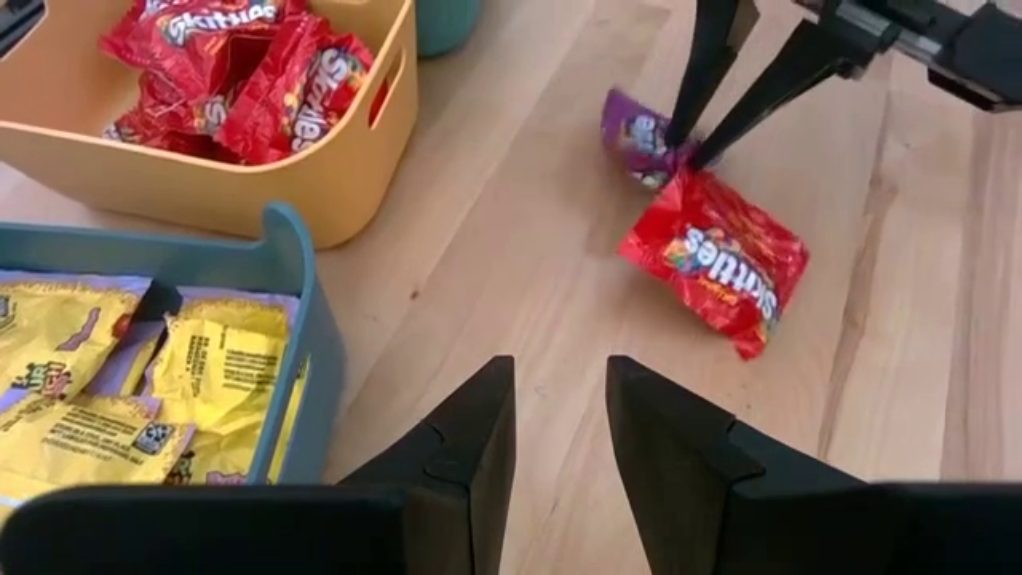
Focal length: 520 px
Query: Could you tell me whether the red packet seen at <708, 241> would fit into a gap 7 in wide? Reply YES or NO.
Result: YES
